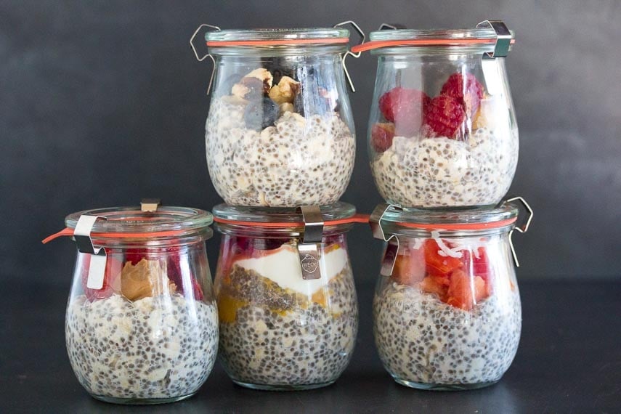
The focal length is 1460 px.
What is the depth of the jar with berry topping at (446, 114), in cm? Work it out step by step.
Endpoints: (435, 30), (435, 207)
Actual size ≈ 8.1 cm
Size in pixels = 207 − 30 = 177 px
Distance from the camera = focal length × actual size / size in pixels = 1460 × 8.1 / 177 = 66.8 cm
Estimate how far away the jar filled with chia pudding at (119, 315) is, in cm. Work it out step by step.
Endpoints: (129, 206), (129, 404)
Actual size ≈ 8.8 cm
Size in pixels = 404 − 206 = 198 px
Distance from the camera = focal length × actual size / size in pixels = 1460 × 8.8 / 198 = 64.9 cm
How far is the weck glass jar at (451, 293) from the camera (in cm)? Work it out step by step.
Endpoints: (451, 207), (451, 389)
Actual size ≈ 8.4 cm
Size in pixels = 389 − 207 = 182 px
Distance from the camera = focal length × actual size / size in pixels = 1460 × 8.4 / 182 = 67.4 cm
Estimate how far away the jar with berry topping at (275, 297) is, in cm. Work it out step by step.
Endpoints: (285, 208), (285, 390)
Actual size ≈ 8.5 cm
Size in pixels = 390 − 208 = 182 px
Distance from the camera = focal length × actual size / size in pixels = 1460 × 8.5 / 182 = 68.2 cm
